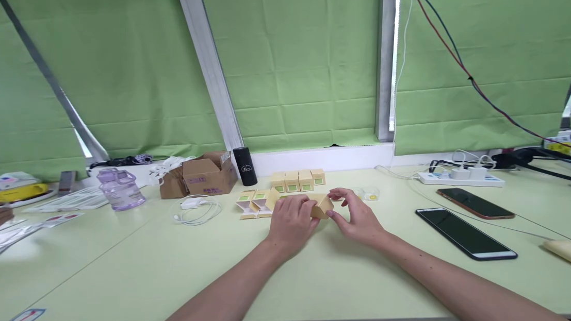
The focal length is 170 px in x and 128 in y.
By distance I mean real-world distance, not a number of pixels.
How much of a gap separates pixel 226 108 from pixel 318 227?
744 mm

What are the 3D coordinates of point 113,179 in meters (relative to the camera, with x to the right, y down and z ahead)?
(-0.632, 0.092, 0.656)

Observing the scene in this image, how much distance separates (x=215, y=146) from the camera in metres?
0.896

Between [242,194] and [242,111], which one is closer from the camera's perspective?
[242,194]

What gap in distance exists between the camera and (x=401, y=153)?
73.7 centimetres

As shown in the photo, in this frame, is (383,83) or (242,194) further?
(383,83)

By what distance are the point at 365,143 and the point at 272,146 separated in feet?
1.589

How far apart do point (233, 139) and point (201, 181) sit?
0.309 m

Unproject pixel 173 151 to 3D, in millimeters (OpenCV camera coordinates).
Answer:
(-629, -74, 963)

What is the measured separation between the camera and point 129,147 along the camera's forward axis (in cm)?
99.2

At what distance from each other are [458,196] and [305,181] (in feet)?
1.937

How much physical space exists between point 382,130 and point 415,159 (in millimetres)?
240

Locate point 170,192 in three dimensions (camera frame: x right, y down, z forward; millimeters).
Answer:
(-480, 176, 739)

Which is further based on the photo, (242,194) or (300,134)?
(300,134)

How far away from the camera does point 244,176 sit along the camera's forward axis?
2.479 feet

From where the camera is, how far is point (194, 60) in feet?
2.251

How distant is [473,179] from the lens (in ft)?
1.802

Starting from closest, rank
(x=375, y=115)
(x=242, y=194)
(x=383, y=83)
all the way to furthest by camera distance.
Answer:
(x=242, y=194)
(x=383, y=83)
(x=375, y=115)

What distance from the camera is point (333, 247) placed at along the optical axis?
37.8 cm

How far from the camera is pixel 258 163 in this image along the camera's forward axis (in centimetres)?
83.8

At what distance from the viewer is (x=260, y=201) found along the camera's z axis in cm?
56.9

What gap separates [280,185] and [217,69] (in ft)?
2.353

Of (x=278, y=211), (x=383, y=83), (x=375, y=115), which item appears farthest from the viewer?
(x=375, y=115)
